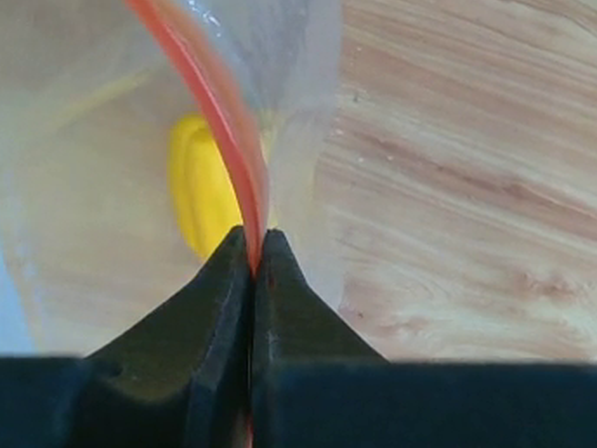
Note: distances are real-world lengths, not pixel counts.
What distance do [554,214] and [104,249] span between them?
11.45 inches

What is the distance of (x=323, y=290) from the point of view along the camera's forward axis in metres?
0.420

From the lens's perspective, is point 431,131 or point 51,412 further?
point 431,131

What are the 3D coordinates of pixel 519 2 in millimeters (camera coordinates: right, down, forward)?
(147, -147, 439)

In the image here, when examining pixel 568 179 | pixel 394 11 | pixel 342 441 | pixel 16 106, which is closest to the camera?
pixel 342 441

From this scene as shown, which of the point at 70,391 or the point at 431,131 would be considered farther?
the point at 431,131

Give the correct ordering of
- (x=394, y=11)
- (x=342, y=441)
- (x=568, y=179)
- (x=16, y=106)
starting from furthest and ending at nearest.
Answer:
1. (x=568, y=179)
2. (x=394, y=11)
3. (x=16, y=106)
4. (x=342, y=441)

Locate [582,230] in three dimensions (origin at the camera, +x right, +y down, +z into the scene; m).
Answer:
(0.191, 0.004, 0.459)

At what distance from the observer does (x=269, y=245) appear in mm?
133

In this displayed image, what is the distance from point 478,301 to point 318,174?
0.442 ft

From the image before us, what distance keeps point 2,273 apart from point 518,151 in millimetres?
329

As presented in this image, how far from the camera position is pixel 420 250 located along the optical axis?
0.437 m

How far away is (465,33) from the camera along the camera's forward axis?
1.420 ft

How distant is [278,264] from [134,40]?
0.304 metres

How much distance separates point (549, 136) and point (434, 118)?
0.082 meters

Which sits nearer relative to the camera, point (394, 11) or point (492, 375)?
point (492, 375)

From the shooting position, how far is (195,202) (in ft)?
1.222

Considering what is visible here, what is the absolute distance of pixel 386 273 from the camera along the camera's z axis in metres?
0.433

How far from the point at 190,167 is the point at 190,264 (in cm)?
6.8

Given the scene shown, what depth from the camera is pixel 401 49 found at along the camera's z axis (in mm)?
425

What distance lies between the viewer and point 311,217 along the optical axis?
1.361ft

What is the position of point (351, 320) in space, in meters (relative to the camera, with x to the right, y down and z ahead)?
(0.033, 0.059, 0.430)

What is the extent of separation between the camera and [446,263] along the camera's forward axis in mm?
441
